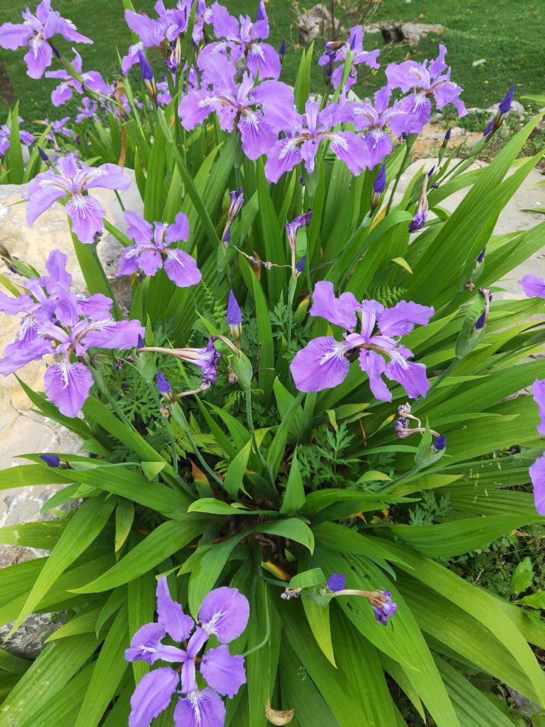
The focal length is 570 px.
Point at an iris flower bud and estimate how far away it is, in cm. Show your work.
Location: (234, 318)
Opposite edges: (231, 290), (238, 347)
Apparent size = sqrt((238 - 231)^2 + (347 - 290)^2) = 57 px
Physical size ≈ 4.1 cm
Depth = focal length * physical size / apparent size = 570 * 4.1 / 57 = 41.0 cm
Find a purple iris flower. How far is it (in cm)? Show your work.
Location: (361, 345)
Opposite edges: (297, 351), (425, 366)
Apparent size = sqrt((425 - 297)^2 + (366 - 351)^2) = 129 px
Physical size ≈ 9.0 cm
Depth = focal length * physical size / apparent size = 570 * 9.0 / 129 = 39.8 cm
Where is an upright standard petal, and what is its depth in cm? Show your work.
Location: (172, 614)
Opposite edges: (158, 581), (184, 640)
Apparent size = sqrt((184 - 158)^2 + (640 - 581)^2) = 64 px
Physical size ≈ 4.2 cm
Depth = focal length * physical size / apparent size = 570 * 4.2 / 64 = 37.4 cm
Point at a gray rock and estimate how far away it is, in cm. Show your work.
Location: (409, 32)
Opposite edges: (382, 33), (444, 30)
Apparent size = sqrt((444 - 382)^2 + (33 - 30)^2) = 62 px
Physical size ≈ 32.5 cm
Depth = focal length * physical size / apparent size = 570 * 32.5 / 62 = 298.8 cm
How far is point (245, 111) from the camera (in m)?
0.511
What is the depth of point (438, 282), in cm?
62.1
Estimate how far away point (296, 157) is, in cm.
50.2
